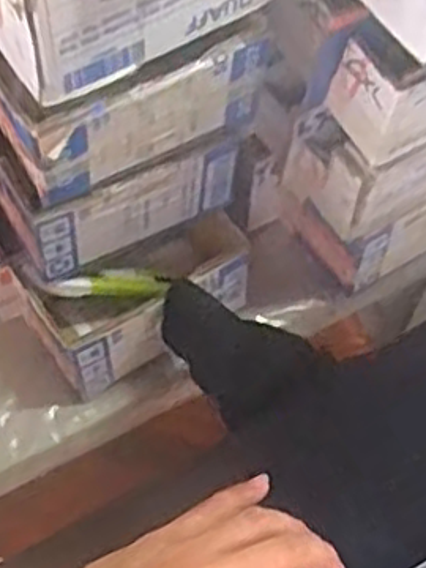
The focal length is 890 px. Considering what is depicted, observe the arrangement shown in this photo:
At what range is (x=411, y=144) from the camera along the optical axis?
59.3cm

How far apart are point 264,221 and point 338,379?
240mm

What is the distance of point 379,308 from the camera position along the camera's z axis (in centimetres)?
80.9

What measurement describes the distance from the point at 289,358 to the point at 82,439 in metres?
0.190

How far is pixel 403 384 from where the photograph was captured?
1.829 ft

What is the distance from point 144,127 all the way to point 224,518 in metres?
0.239

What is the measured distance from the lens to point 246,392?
0.576m

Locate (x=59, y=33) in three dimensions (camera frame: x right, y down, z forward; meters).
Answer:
(-0.079, -0.123, 0.474)

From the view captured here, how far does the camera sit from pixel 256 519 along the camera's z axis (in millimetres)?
448

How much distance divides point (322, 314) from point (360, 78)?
23.5cm

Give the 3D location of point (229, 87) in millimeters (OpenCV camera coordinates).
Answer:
(9, -115, 570)

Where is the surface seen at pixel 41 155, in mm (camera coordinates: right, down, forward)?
(-97, -70, 513)

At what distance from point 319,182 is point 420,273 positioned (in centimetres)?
19.5

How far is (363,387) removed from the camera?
0.556 meters

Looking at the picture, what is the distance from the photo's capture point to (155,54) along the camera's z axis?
526 mm

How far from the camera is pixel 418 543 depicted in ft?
1.594

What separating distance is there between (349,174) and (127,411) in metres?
0.243

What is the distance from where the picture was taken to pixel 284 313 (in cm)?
73.3
